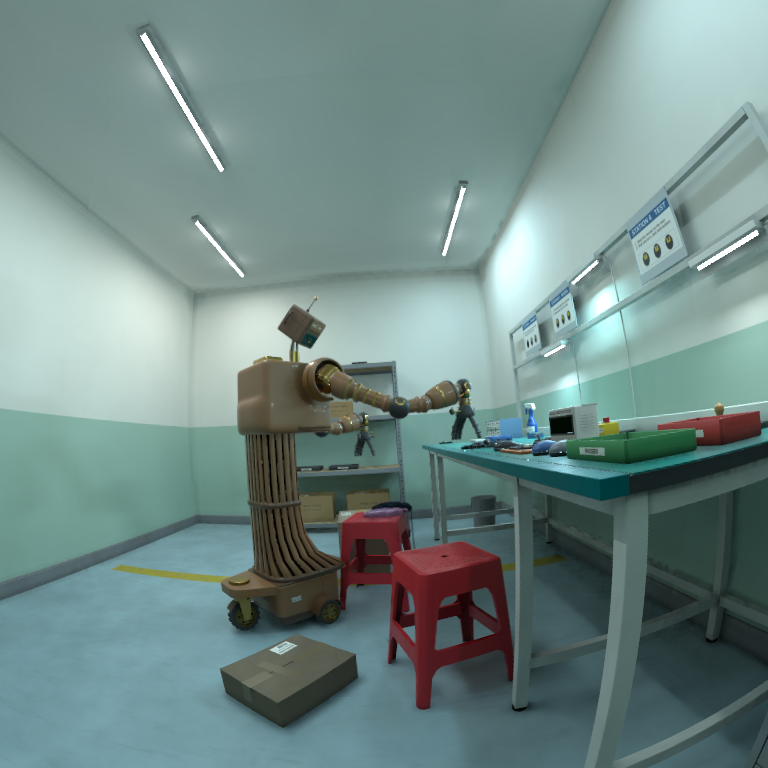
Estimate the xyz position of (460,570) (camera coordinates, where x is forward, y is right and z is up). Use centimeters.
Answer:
(109.1, 22.9, -55.7)

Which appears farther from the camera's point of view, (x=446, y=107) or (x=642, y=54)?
(x=446, y=107)

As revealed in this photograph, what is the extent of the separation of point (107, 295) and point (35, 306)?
0.858 m

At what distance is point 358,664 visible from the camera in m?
1.262

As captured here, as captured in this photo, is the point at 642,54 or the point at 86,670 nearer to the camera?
the point at 86,670

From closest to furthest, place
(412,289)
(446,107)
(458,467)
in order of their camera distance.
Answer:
(446,107), (458,467), (412,289)

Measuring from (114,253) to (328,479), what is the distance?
9.965 ft

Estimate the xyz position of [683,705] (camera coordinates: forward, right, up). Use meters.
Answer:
(0.640, 0.856, -0.919)

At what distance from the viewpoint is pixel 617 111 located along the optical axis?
4.376 feet

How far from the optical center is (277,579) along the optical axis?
1.590 meters

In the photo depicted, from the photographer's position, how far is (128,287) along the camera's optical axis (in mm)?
3006

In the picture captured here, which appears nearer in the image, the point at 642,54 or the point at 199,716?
the point at 199,716

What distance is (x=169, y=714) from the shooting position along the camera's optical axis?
32.63 inches

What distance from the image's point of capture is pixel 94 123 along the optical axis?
1.539 meters

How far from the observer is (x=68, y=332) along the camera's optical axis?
2221 millimetres

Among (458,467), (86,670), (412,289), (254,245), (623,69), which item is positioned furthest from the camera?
(412,289)

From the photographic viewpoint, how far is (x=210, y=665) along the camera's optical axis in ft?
3.890

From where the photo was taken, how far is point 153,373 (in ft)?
11.277

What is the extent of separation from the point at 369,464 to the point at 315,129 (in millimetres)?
3147

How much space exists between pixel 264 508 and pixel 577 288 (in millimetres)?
1982

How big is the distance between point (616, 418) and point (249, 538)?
10.391 feet

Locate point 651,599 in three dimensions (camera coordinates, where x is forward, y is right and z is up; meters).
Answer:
(1.361, 1.230, -0.991)

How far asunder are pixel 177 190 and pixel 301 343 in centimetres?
169.6
